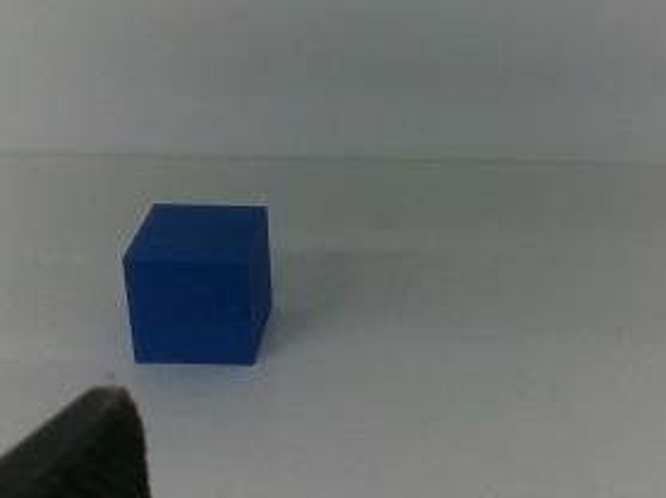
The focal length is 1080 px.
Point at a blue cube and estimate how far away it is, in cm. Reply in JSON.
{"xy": [195, 257], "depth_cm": 43.6}
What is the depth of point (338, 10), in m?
0.62
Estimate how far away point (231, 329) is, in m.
0.45
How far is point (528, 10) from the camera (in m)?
0.62
